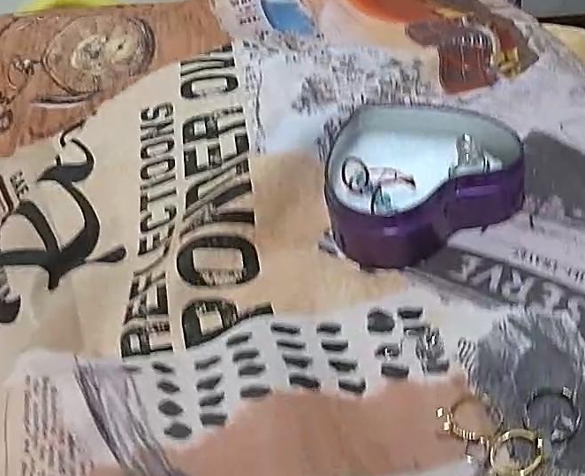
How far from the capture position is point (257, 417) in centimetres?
18.1

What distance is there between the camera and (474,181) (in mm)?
245

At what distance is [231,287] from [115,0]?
1291mm

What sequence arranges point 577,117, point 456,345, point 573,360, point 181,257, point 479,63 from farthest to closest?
point 479,63 > point 577,117 > point 181,257 > point 456,345 > point 573,360

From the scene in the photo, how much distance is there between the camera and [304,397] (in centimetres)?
19.0

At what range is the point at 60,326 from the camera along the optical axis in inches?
9.36

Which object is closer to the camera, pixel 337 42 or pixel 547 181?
pixel 547 181

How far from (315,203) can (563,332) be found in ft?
0.490

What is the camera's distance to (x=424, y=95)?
0.383m

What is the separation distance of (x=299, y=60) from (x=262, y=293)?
0.218m

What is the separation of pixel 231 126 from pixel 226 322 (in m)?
0.157

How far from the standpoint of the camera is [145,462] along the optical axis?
168 mm

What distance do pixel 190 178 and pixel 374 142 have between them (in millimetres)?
109

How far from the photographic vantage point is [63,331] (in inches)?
9.19

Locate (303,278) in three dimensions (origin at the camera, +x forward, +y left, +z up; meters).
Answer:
(0.257, -0.005, -0.019)

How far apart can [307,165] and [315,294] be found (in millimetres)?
88

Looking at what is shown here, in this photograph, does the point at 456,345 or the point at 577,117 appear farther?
the point at 577,117

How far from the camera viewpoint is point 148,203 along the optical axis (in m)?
0.316

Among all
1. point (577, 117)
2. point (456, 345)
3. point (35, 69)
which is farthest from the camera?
point (35, 69)

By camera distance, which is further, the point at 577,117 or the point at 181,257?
the point at 577,117

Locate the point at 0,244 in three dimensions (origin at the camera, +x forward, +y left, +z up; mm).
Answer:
(289, 175, 6)

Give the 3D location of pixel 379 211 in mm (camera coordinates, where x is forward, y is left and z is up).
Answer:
(255, -40, 12)

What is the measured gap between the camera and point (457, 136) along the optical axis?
0.903 feet
